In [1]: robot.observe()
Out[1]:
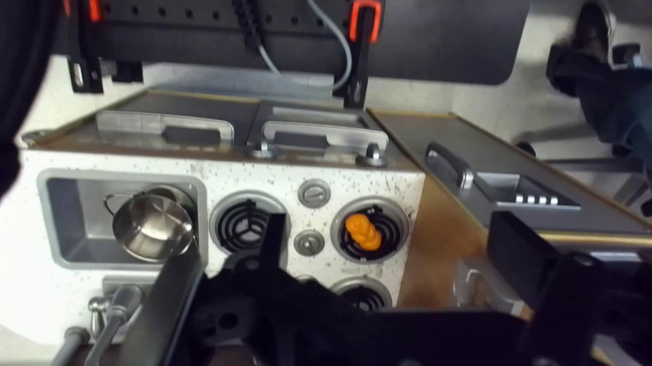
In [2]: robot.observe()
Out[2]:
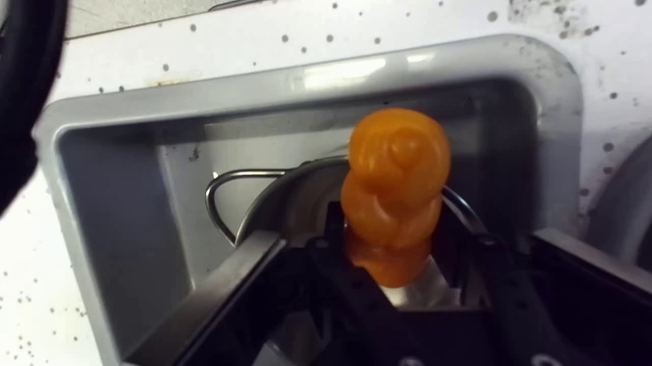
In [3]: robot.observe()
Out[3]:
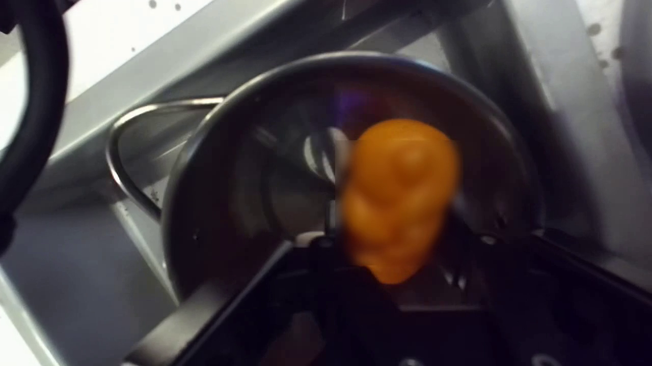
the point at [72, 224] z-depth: 8.0 in
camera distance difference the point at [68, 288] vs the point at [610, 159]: 3.9 in
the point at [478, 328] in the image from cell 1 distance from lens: 3.5 in
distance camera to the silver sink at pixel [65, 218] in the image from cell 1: 24.4 in
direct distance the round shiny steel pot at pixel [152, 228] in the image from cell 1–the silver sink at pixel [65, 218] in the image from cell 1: 5.8 in
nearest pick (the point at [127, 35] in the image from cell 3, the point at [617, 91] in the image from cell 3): The point at [617, 91] in the image from cell 3
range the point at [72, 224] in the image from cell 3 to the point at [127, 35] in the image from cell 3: 4.9 in
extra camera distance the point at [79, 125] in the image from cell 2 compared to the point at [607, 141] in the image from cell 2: 2.2 in
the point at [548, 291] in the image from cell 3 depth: 4.5 in
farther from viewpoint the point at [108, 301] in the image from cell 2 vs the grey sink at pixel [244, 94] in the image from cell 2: The point at [108, 301] in the image from cell 2
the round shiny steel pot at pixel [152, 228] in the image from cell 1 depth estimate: 24.3 in
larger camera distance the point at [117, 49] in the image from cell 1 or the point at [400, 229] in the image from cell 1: The point at [400, 229] in the image from cell 1
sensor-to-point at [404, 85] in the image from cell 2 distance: 5.5 in
